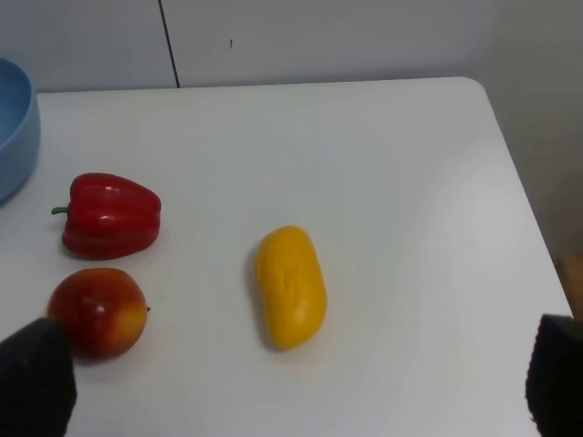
Input: Can you estimate how far the apple seen at (x=97, y=312) is from the mango seen at (x=290, y=287) in inches? Leave out the unit.
Output: 6.2
Input: Can you estimate how far the surface at (x=66, y=146) is from the surface at (x=100, y=376) in inches? Leave out the unit.
Output: 11.6
Input: Can you estimate how far the surface at (x=40, y=364) is from the surface at (x=503, y=285) in inches? Leave out the unit.
Output: 19.3
Input: Can you estimate how far the surface at (x=88, y=348) is from the surface at (x=336, y=172) in inches? Leave out the unit.
Output: 12.5
Input: Compare the depth of the surface at (x=40, y=364) and the surface at (x=88, y=348); which is closer to the camera?
Output: surface at (x=40, y=364)
Input: Depth of the mango seen at (x=290, y=287) from the viewer in inches? Leave out the unit.
Output: 18.6
Input: Which one is closer up, the surface at (x=336, y=172) or the apple seen at (x=97, y=312)?
Output: apple seen at (x=97, y=312)
Input: Which is further into the scene, the surface at (x=66, y=146) or the surface at (x=503, y=285)?
Output: surface at (x=66, y=146)
